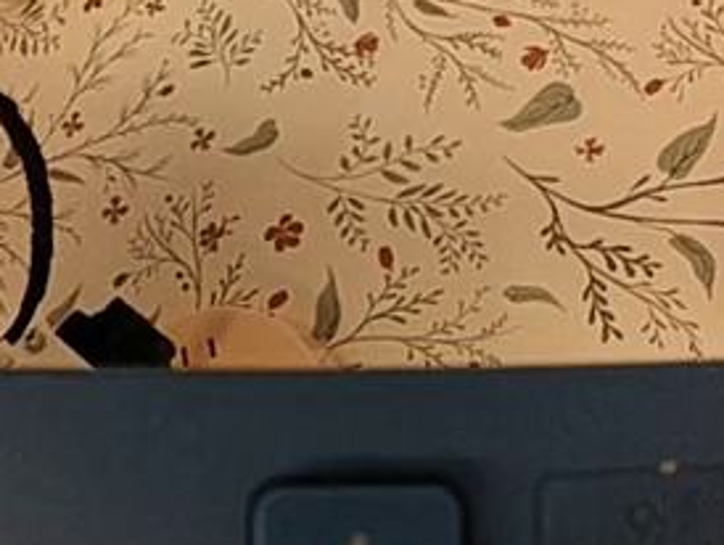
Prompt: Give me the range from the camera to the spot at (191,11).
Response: 44.4 cm

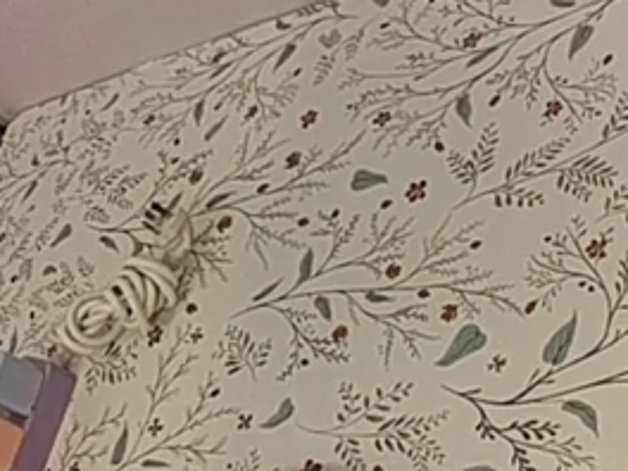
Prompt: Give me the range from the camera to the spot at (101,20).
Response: 81.2 cm

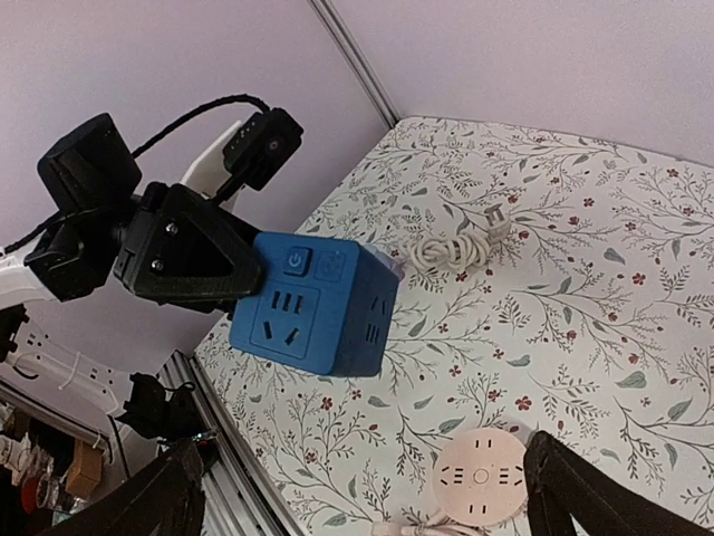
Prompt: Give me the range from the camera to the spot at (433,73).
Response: 67.6 cm

